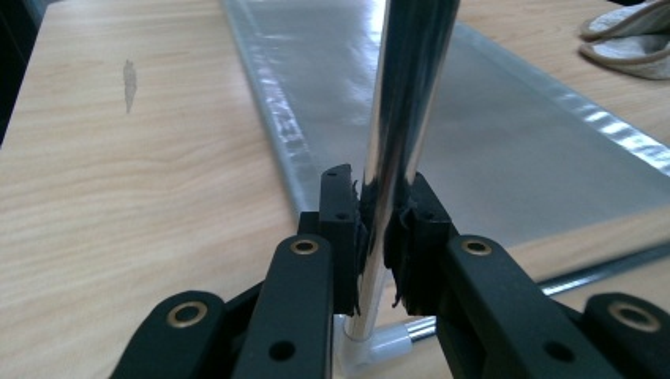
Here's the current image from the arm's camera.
The additional distance from the camera to point (648,57), beyond point (60,256), is 181 millimetres.
The additional distance from the camera to point (435,338), beyond point (495,330), is 88 millimetres.
The additional distance from the camera to point (185,147), beyond point (169,307), is 162 millimetres.
